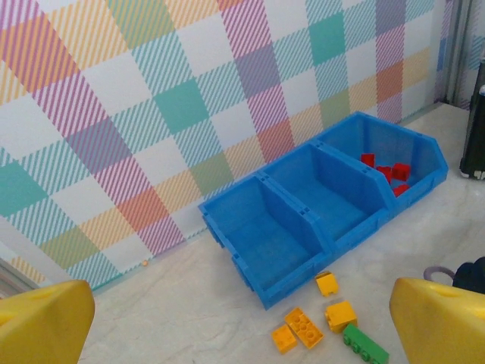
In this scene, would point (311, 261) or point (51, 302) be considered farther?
point (311, 261)

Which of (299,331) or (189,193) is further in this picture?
(189,193)

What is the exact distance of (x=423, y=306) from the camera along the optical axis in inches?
3.06

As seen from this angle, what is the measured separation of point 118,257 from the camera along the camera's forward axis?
0.705 meters

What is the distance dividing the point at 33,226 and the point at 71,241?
8.2 centimetres

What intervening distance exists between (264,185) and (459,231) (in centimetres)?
37.4

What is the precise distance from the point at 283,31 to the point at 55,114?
0.455 meters

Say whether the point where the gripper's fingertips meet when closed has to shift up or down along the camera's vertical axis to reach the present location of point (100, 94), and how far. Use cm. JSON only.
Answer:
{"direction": "up", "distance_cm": 19.0}

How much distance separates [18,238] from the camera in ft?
1.920

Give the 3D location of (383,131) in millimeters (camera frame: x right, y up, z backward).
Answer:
(334, 120, -678)

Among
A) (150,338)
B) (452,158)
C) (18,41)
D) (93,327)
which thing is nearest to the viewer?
(18,41)

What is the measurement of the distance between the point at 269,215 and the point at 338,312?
0.925 ft

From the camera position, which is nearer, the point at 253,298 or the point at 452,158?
the point at 253,298

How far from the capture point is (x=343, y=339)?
1.534ft

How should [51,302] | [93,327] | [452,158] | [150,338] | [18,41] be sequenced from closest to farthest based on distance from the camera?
1. [51,302]
2. [18,41]
3. [150,338]
4. [93,327]
5. [452,158]

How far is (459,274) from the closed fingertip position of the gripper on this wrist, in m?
0.311

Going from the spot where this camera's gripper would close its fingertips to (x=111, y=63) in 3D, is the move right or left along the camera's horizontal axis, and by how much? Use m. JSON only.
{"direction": "left", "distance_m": 0.216}

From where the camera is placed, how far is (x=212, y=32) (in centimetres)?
54.4

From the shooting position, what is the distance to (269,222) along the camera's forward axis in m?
0.692

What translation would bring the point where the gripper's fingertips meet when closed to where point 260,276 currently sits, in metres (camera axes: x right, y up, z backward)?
(0.043, -0.152, -0.498)

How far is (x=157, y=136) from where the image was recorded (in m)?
0.601

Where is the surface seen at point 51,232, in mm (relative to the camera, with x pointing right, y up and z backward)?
(-384, -102, -608)

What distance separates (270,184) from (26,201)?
0.473 metres

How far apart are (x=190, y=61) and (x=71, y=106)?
0.224 m

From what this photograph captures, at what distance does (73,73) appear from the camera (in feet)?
1.604

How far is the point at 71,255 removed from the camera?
65.3 centimetres

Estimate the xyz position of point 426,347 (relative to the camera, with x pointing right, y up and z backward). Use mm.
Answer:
(49, -43, -77)
